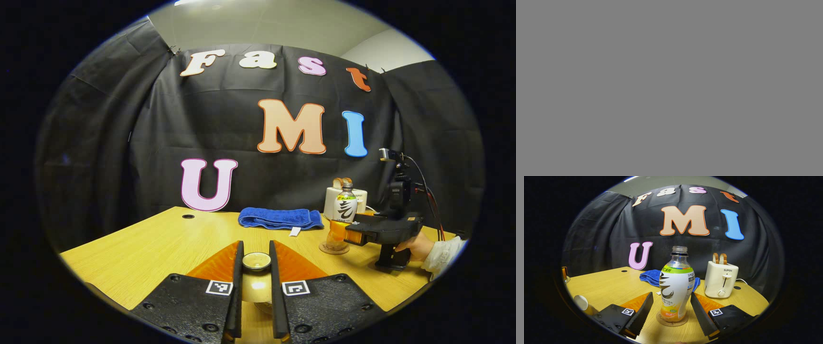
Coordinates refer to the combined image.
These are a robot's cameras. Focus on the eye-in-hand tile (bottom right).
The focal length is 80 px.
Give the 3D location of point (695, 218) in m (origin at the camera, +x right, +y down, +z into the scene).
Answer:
(0.146, -0.345, 0.416)

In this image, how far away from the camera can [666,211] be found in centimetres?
47.8

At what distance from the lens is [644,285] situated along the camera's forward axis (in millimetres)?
339

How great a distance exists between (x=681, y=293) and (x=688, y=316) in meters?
0.144

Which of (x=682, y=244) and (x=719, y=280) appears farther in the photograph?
(x=682, y=244)

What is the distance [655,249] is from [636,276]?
275mm

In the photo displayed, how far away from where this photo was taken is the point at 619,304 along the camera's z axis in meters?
0.160

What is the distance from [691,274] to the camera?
10.3 centimetres

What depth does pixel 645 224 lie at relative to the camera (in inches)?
22.09

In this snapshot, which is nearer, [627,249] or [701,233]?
[701,233]

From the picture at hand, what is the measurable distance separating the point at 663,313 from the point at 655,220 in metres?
0.681

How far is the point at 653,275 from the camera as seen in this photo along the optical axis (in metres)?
0.445

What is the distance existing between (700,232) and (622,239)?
0.767 meters

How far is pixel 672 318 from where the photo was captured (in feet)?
0.373

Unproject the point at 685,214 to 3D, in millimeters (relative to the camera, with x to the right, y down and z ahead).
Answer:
(87, -388, 435)

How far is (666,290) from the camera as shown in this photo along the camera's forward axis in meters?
0.099

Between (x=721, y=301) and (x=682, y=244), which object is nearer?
(x=721, y=301)
